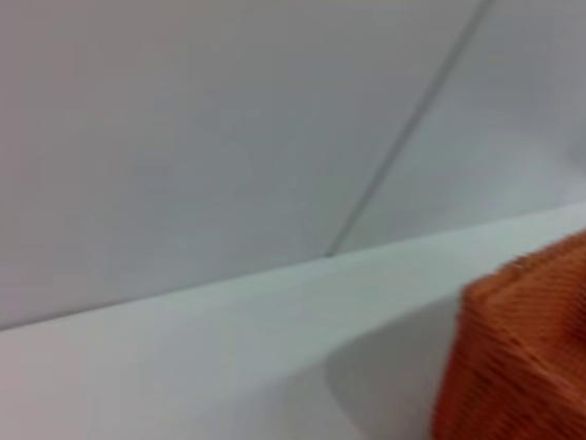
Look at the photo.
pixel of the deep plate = No deep plate visible
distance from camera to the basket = 275mm
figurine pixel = Figurine not visible
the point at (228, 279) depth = 396mm
